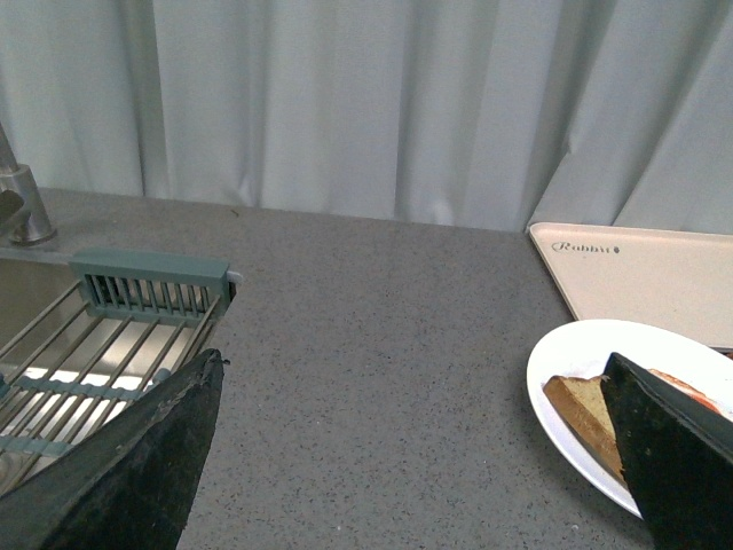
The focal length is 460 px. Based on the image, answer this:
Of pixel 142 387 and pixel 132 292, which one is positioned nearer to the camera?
pixel 142 387

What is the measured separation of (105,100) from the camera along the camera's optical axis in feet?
2.077

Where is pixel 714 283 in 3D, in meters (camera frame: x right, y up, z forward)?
(0.466, -0.003, 0.607)

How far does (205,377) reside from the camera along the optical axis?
8.9cm

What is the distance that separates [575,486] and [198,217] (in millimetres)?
591

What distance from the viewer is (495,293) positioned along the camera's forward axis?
0.556m

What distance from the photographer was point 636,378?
0.284 feet

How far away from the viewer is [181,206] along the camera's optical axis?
0.713 meters

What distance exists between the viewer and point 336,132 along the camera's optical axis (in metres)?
0.633

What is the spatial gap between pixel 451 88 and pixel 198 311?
0.420 m

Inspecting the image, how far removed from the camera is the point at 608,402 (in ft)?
0.318

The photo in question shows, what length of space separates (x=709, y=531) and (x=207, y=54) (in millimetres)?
669

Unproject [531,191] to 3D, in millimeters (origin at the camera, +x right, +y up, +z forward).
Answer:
(242, 131, 666)

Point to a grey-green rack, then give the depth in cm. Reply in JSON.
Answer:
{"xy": [149, 281], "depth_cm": 52.5}

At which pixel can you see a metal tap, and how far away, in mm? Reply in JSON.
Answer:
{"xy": [17, 201], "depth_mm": 563}

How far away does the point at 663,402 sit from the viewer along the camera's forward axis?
79 millimetres

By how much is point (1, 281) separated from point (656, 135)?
873 millimetres

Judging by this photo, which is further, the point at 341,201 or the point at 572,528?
the point at 341,201
